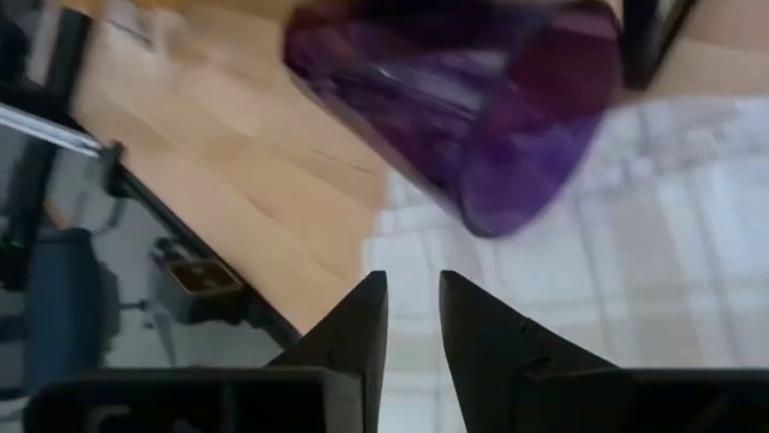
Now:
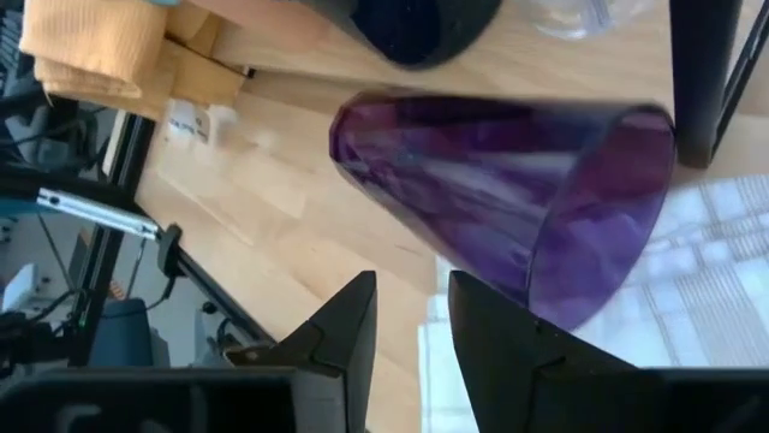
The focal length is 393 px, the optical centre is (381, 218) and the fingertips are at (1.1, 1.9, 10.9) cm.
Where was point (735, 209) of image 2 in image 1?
[665, 126]
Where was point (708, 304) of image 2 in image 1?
[629, 218]
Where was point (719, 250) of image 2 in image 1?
[644, 165]
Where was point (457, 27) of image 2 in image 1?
out of view
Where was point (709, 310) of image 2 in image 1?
[629, 224]
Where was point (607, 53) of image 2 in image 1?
out of view
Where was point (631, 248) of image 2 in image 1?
[567, 164]
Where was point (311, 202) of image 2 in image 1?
[264, 119]
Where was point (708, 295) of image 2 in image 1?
[630, 208]
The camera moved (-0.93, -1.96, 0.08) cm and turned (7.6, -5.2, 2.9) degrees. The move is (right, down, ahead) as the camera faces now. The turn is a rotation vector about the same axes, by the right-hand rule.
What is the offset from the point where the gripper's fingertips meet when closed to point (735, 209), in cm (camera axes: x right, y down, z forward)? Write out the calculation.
Same point in image 1: (665, 126)
Lens distortion: small
Corrected for the turn = (665, 126) rotated by (-7.6, 5.2, -2.9) degrees = (711, 159)
Disparity in y = 159 - 209 = -50 px
Pixels from centre = 159 - 218 = -59 px
Depth = (focal length × move down - pixels from centre × move ahead) / disparity = (393 × (-1.96) - (-59) × 0.08) / (-50) = (-770.28 - (-4.72)) / (-50) = -765.56 / (-50) = 15.3 cm
Right of the camera ≈ 14.0 cm
Down from the camera ≈ -0.4 cm
From the fingertips = (right, down, depth) - fingertips = (14.0, -0.4, 15.3) - (1.1, 1.9, 10.9) = (12.9, -2.3, 4.4) cm
Between the fingers? no
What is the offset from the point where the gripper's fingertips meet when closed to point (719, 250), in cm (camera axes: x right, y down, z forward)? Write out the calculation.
Same point in image 1: (644, 165)
Lens distortion: small
Corrected for the turn = (644, 165) rotated by (-7.6, 5.2, -2.9) degrees = (694, 201)
Disparity in y = 201 - 250 = -49 px
Pixels from centre = 201 - 218 = -17 px
Depth = (focal length × move down - pixels from centre × move ahead) / disparity = (393 × (-1.96) - (-17) × 0.08) / (-49) = (-770.28 - (-1.36)) / (-49) = -768.92 / (-49) = 15.7 cm
Right of the camera ≈ 13.7 cm
Down from the camera ≈ 1.3 cm
From the fingertips = (right, down, depth) - fingertips = (13.7, 1.3, 15.7) - (1.1, 1.9, 10.9) = (12.6, -0.6, 4.8) cm
Between the fingers? no
